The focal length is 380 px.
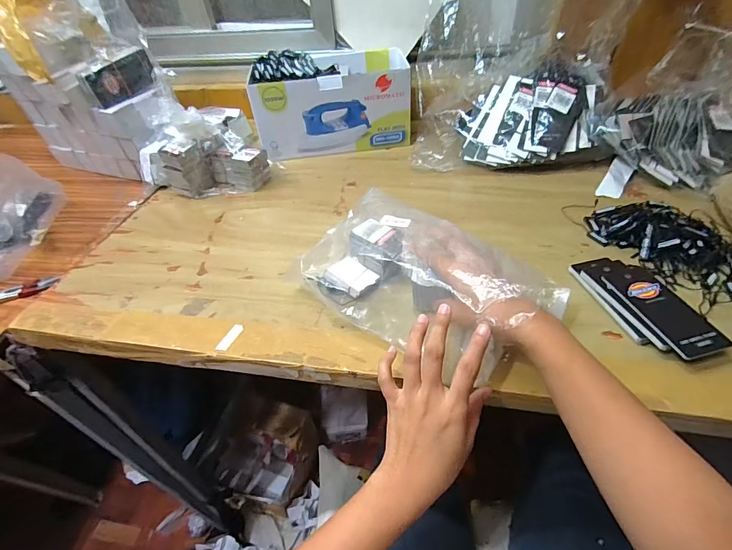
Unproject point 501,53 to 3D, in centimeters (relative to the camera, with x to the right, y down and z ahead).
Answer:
(24.1, -39.3, 67.7)

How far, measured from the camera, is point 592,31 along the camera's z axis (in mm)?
606

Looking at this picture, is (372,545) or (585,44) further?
(585,44)

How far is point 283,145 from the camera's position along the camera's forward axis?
0.69 m

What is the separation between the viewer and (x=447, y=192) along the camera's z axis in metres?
0.58

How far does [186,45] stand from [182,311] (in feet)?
2.29

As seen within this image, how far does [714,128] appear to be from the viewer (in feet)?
1.72

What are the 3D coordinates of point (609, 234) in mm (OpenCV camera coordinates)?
(305, -51, 479)

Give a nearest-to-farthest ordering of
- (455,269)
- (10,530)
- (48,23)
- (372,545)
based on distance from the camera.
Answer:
(372,545), (455,269), (48,23), (10,530)

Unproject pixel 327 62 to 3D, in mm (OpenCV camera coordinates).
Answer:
(-70, -390, 701)

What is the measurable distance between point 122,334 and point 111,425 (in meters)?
0.29

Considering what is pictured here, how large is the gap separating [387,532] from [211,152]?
1.863ft

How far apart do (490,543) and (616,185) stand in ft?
1.71

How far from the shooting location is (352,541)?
27.8 centimetres

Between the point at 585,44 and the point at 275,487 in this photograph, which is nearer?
the point at 585,44

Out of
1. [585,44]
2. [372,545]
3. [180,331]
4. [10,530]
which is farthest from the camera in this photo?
[10,530]

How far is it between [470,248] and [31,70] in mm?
666

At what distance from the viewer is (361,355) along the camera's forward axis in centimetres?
37.9

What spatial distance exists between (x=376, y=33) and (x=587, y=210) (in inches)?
20.76

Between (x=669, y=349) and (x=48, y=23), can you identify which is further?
(x=48, y=23)

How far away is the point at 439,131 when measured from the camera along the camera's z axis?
628 mm

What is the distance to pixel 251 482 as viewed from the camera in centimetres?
102.3

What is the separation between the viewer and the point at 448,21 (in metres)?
0.64
